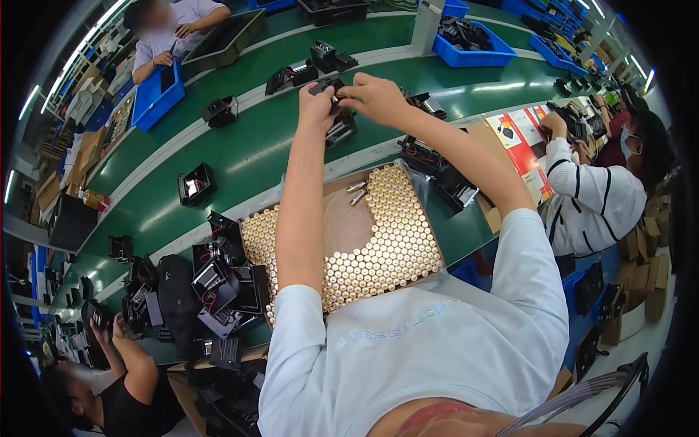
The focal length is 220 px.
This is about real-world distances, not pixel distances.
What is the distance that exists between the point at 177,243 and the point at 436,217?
70.0 centimetres

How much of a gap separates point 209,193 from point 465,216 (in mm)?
665

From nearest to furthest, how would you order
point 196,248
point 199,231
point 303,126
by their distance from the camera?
1. point 303,126
2. point 196,248
3. point 199,231

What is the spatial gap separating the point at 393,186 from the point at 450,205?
162 mm

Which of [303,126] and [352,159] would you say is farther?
[352,159]

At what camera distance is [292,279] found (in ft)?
1.094

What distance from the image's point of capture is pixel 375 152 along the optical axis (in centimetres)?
52.9

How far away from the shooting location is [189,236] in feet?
1.658

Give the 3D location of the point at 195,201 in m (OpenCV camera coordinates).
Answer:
(-0.414, -0.061, 0.511)

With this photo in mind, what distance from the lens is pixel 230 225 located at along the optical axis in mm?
426

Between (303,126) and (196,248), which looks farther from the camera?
(196,248)

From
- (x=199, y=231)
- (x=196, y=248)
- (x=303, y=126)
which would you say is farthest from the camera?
(x=199, y=231)

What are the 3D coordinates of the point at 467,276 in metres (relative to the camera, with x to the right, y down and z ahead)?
(0.620, 0.268, 0.987)

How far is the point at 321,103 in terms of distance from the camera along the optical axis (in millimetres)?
374

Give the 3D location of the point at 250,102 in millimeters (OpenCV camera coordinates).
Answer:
(-308, -390, 595)

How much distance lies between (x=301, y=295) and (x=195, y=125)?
64.2 centimetres

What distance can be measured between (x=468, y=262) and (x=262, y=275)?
3.098ft

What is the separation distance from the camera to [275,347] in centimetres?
25.2

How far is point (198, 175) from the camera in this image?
20.70 inches

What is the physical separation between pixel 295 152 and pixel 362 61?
50.3cm

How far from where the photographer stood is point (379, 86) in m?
0.332

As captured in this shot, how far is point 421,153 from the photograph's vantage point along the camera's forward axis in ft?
1.538
